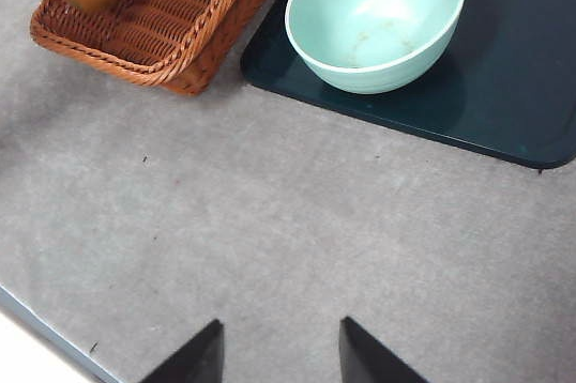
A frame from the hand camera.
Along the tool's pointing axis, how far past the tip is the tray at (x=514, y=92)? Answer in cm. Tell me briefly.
Approximately 23.4 cm.

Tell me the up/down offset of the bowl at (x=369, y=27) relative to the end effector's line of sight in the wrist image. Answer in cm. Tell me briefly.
Estimate: 7.5 cm up.

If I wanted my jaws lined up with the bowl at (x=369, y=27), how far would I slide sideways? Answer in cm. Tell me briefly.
Roughly 7.1 cm to the right.

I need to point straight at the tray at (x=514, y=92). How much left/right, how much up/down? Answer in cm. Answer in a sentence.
Translate 15.9 cm to the right and 3.3 cm up.

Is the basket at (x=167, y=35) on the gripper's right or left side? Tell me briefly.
Left, I think.

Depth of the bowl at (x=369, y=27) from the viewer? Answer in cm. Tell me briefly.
38.4 cm from the camera.

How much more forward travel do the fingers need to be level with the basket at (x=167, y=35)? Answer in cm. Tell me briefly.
About 38.6 cm.

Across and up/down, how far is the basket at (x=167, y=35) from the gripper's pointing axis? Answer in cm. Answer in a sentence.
The alignment correction needed for the basket at (x=167, y=35) in the gripper's own frame is 10.6 cm to the left and 6.8 cm up.

